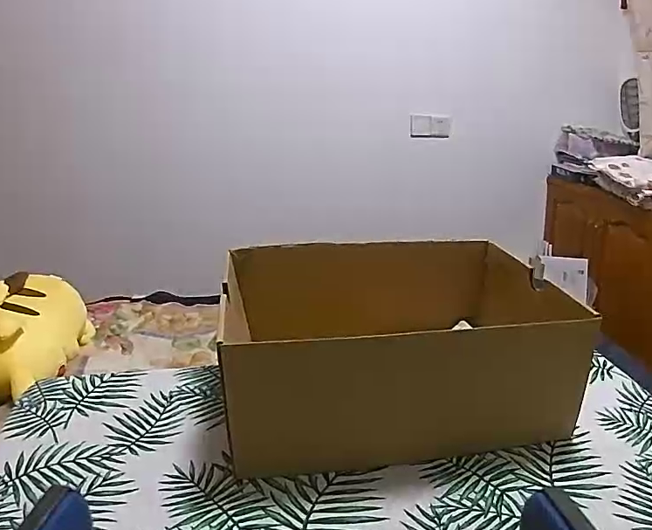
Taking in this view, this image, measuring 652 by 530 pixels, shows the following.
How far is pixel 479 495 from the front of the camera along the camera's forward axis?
0.38 meters

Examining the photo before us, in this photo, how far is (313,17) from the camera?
1.98 m

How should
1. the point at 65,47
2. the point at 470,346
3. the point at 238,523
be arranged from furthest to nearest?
the point at 65,47
the point at 470,346
the point at 238,523

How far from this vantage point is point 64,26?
5.940 ft

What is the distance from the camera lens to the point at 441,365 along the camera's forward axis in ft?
1.26

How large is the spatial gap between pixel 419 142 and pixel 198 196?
3.071ft

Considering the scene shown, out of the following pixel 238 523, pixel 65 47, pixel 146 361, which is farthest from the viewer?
pixel 65 47

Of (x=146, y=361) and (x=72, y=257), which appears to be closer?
(x=146, y=361)

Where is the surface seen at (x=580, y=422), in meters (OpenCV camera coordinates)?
(0.250, 0.145, 0.464)

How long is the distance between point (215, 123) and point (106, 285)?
82.1cm

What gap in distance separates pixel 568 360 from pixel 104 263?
81.24 inches

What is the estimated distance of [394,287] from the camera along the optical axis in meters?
0.62

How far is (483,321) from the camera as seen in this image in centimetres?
61.0

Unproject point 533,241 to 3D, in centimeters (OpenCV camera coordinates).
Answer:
(98.7, -13.2, 242.9)

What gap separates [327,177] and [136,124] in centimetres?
80.3

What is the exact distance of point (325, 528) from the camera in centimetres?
34.7

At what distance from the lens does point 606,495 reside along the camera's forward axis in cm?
36.3

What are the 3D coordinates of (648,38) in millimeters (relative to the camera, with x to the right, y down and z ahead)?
(1331, -991, 1808)

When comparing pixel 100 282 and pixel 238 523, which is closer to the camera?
pixel 238 523

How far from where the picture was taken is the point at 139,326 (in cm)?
129.5

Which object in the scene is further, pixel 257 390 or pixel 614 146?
pixel 614 146

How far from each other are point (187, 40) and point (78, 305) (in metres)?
1.23

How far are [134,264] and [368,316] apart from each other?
69.10 inches
